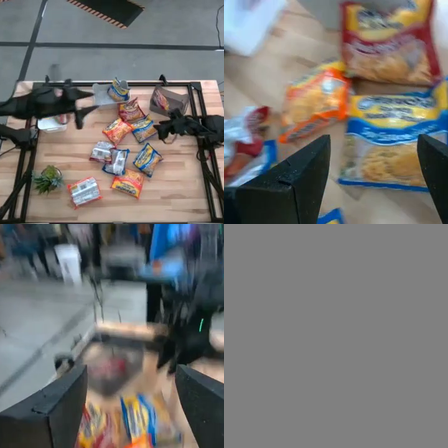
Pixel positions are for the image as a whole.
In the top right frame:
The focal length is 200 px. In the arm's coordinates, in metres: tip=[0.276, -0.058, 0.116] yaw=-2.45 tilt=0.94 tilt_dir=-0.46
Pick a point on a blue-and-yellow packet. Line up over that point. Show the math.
Blue-and-yellow packet: pixel (395, 140)
Going straight down, the gripper lands at: (427, 178)
Offset right in the picture ~ -0.017 m
Offset up in the picture ~ 0.031 m
Picture right, in the arm's axes = (cos(yaw), sin(yaw)) = (cos(-2.45), sin(-2.45)) = (-0.770, -0.638)
Picture up, in the arm's axes = (-sin(yaw), cos(yaw)) = (0.638, -0.770)
Move = offset right * picture right + offset up * picture up = -0.017 * (-0.770, -0.638) + 0.031 * (0.638, -0.770) = (0.033, -0.013) m
Goal = tip + move = (0.276, -0.058) + (0.033, -0.013) = (0.309, -0.071) m
Distance to move = sqrt(0.033**2 + (-0.013)**2) = 0.035 m
Already lined up (within 0.02 m)? 0.035 >= 0.02, so no
